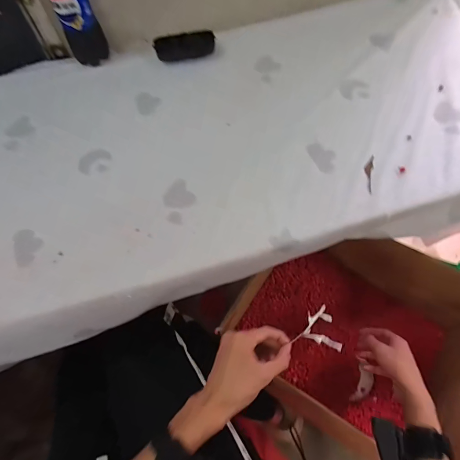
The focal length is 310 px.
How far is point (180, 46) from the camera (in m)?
0.551
